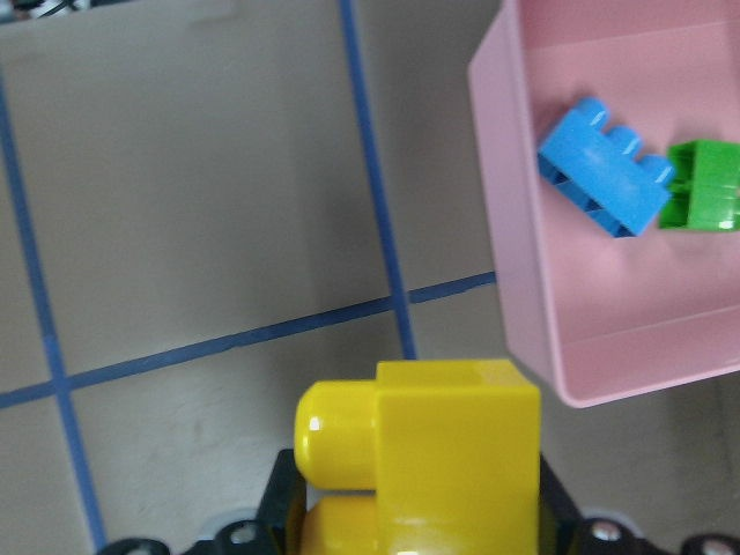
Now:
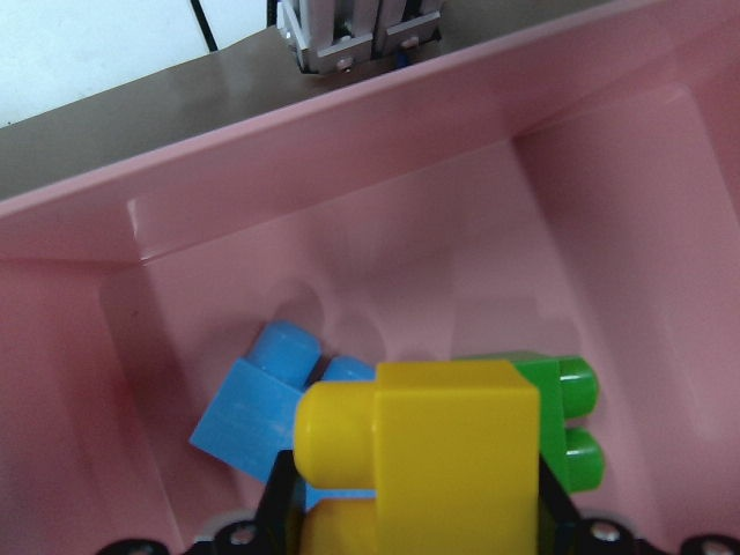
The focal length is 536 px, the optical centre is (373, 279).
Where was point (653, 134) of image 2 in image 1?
out of view
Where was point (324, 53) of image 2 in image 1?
out of view
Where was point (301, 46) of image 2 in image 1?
out of view
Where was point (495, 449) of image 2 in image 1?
moved
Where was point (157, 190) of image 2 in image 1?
out of view
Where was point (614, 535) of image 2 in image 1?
on the gripper
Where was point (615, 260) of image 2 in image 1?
out of view
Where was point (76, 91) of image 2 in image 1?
out of view
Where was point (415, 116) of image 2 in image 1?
out of view
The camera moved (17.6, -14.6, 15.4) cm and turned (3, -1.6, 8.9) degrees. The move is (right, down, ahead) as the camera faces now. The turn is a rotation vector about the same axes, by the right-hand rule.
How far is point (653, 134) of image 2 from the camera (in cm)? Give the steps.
Same point in image 1: out of view, so can't triangulate
Estimated depth ≈ 26.6 cm
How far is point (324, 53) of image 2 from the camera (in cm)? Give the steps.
Same point in image 1: out of view, so can't triangulate
Estimated depth ≈ 23.0 cm
